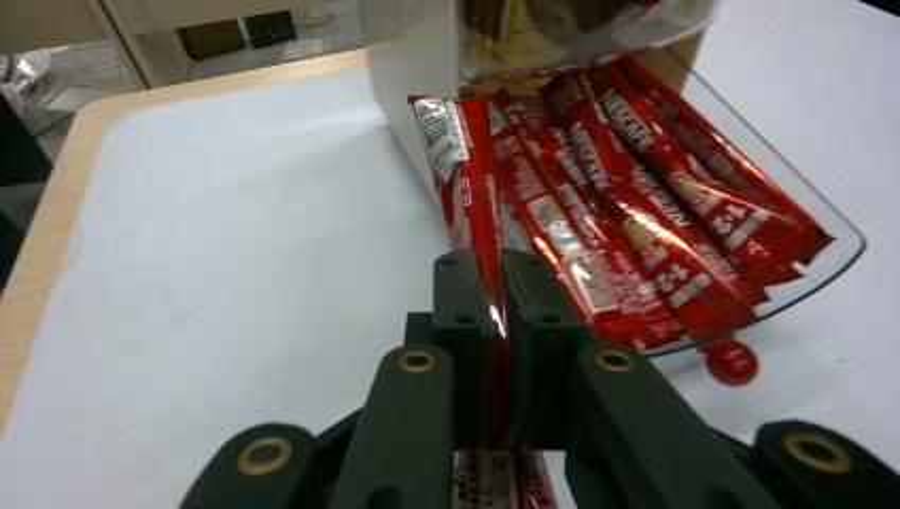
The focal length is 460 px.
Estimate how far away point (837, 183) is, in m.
0.285
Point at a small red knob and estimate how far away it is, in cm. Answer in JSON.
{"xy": [731, 361], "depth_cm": 16.8}
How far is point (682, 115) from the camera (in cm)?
21.4
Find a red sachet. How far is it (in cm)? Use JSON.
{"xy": [468, 200], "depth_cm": 10.8}
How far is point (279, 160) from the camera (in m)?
0.322
